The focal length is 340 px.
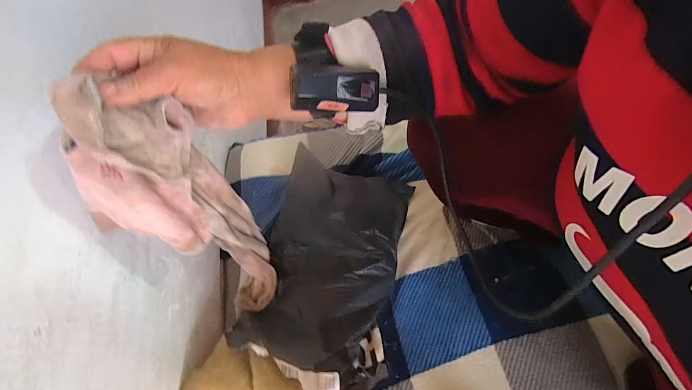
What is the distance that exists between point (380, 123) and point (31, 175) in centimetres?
30.8

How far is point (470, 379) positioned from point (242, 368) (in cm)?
33.2

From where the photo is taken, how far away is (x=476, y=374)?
502mm

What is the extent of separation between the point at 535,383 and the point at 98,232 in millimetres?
602

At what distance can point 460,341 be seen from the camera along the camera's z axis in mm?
522

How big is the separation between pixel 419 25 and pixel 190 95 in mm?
194

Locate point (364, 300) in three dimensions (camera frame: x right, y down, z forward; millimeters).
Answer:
(27, 152, 482)

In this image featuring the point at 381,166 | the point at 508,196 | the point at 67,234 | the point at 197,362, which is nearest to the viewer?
the point at 67,234

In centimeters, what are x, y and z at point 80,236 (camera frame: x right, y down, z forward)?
(-25.5, 3.9, 32.1)

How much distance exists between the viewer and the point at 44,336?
0.882ft

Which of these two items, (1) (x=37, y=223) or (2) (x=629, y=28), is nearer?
(2) (x=629, y=28)

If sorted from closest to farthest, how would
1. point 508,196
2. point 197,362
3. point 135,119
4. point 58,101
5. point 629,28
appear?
point 629,28 < point 58,101 < point 135,119 < point 508,196 < point 197,362

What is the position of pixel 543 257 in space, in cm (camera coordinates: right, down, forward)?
(33.3, 10.5, 56.6)

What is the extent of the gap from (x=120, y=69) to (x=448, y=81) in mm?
265

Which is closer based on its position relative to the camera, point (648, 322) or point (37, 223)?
point (648, 322)

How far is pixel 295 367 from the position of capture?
0.40 m

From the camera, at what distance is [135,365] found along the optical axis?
1.186 feet

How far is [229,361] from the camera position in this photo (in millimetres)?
452

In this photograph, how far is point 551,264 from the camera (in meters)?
0.56

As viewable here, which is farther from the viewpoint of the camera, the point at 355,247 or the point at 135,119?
the point at 355,247

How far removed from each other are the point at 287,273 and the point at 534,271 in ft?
1.33

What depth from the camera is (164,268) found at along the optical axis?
0.44 m

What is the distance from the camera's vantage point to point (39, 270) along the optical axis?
0.906ft
